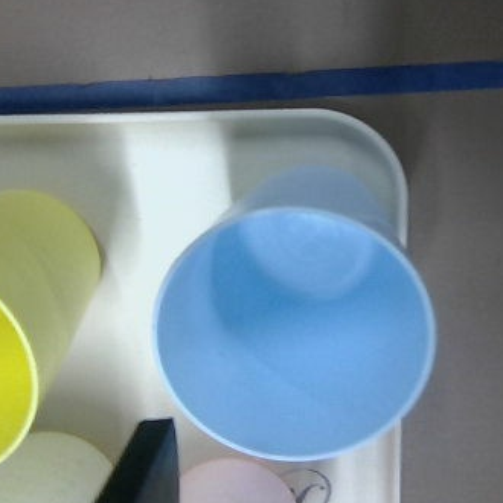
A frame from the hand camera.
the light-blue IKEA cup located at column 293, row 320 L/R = left
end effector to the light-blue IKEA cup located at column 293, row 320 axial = 0.10 meters
